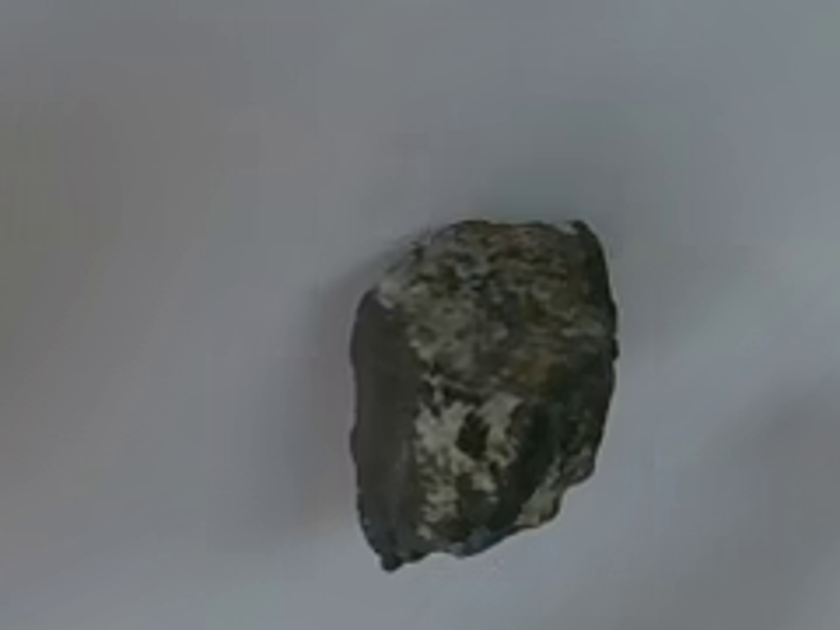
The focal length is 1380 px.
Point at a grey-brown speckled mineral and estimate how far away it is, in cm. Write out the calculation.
Position in the image: (481, 344)
Endpoints: (483, 222), (483, 551)
Span in the image = 551 - 222 = 329 px
Physical span ≈ 2.7 cm
Distance = focal length × physical span / span in the image = 1380 × 2.7 / 329 = 11.3 cm
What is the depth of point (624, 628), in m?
0.136
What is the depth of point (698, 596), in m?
0.135
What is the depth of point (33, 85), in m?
0.109
